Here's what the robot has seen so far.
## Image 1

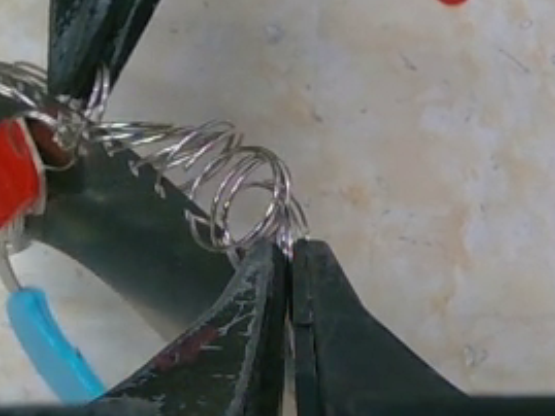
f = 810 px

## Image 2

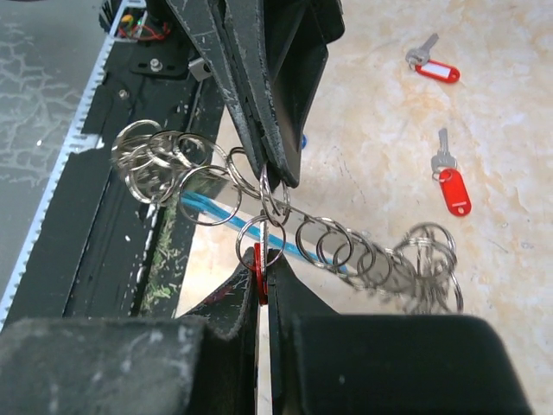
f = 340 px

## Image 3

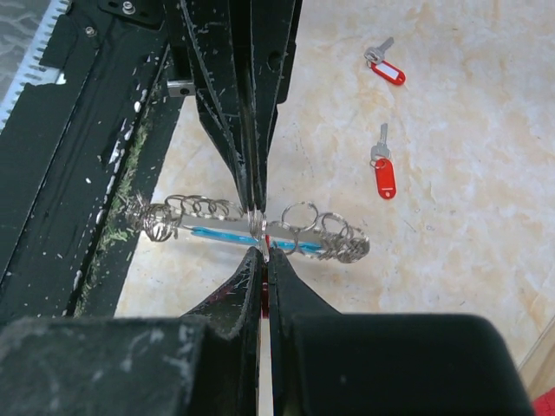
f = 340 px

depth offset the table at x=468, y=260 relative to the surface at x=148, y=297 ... 65 millimeters.
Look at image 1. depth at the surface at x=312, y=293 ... 116 millimeters.
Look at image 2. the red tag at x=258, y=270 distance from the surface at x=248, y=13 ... 82 millimeters.
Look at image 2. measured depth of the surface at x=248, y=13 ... 104 millimeters.
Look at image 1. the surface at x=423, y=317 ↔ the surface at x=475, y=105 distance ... 105 millimeters.
